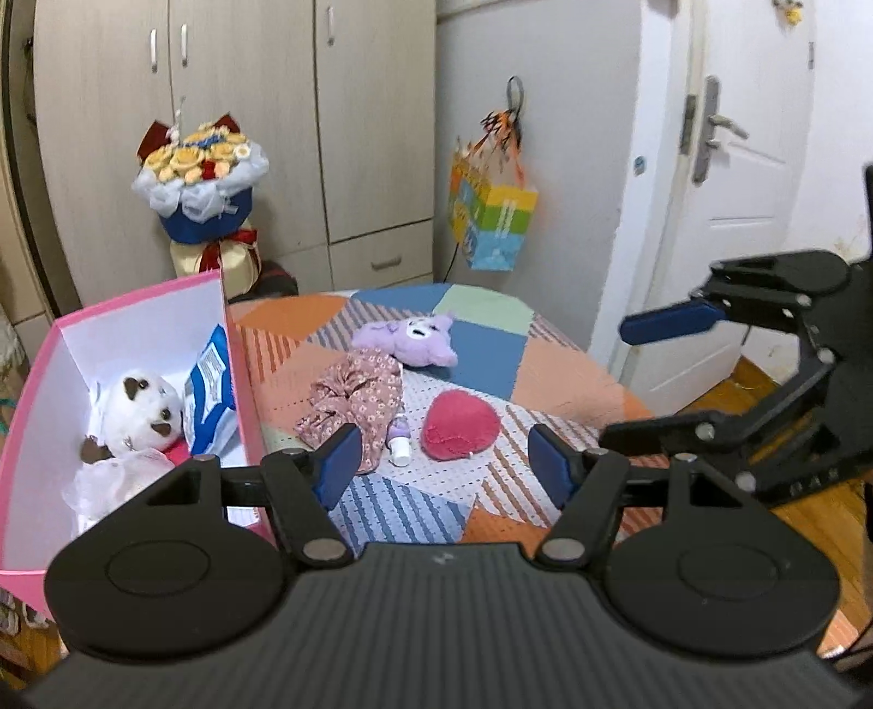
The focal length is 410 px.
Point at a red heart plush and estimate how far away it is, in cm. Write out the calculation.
Pixel: (460, 424)
Opposite edges: (426, 413), (491, 445)
Apparent size = √((491 - 426)² + (445 - 413)²) = 72 px
True size ≈ 5.9 cm
Depth = focal length · true size / apparent size = 410 · 5.9 / 72 = 33.6 cm
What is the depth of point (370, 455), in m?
0.30
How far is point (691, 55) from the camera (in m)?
0.50
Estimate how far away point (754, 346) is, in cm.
124.6
